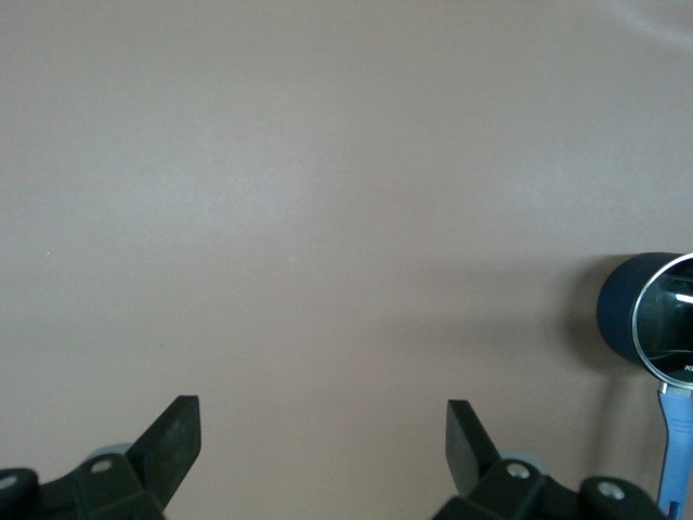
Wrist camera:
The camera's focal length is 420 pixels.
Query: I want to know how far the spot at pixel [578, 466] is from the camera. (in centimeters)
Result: 60.8 cm.
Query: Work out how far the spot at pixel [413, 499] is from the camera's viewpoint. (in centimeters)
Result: 61.7 cm.
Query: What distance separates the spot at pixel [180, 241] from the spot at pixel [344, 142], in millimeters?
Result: 269 mm.
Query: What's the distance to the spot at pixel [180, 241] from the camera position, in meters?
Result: 0.590 m.
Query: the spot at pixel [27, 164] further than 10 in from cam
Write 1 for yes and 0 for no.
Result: 1
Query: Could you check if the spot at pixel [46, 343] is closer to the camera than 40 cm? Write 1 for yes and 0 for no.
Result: 0
